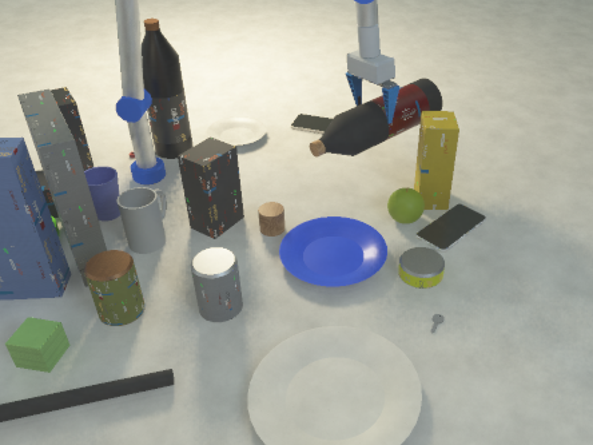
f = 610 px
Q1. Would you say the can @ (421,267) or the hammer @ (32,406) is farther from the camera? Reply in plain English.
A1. For the can @ (421,267) versus the hammer @ (32,406), the deeper object is the can.

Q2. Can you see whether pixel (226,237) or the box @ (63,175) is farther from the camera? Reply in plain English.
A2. Depth comparison of pixel (226,237) and the box @ (63,175): the farther is pixel (226,237).

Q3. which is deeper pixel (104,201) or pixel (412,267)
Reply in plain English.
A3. Looking at pixel (104,201) and pixel (412,267), the one further back is pixel (104,201).

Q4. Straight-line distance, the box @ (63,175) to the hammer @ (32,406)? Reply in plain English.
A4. Between the box @ (63,175) and the hammer @ (32,406), the distance is 0.345 m.

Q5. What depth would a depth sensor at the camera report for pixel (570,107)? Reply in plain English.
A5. The range from the camera to pixel (570,107) is 1.649 m.

